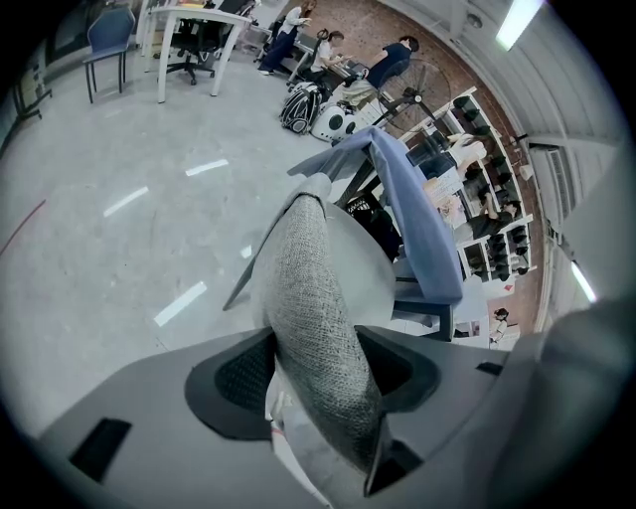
Estimate how far from the lens the spot at <192, 322> is. I need it in inches.
Answer: Maybe 18.7 inches.
The spot at <443, 196> is how far from the camera in inches?
Answer: The depth is 16.9 inches.
Estimate the extra distance from the camera to the spot at <251, 203> compared with the spot at <200, 249>. I need it in inches.
Answer: Around 7.9 inches deeper.
Roughly how far is the spot at <251, 203> from the spot at <192, 322> in the actual scene in inches?
Answer: 25.7 inches or so.
Which one is more distant from the lens: the spot at <193, 270> or the spot at <278, 144>?
Answer: Looks like the spot at <278, 144>.
how far away is the spot at <347, 209> from the camera in this shot
I need it in inches.
Answer: Somewhere near 26.4 inches.
What is the direct line distance between the spot at <193, 270> and the spot at <347, 209> in inches?
Answer: About 29.0 inches apart.
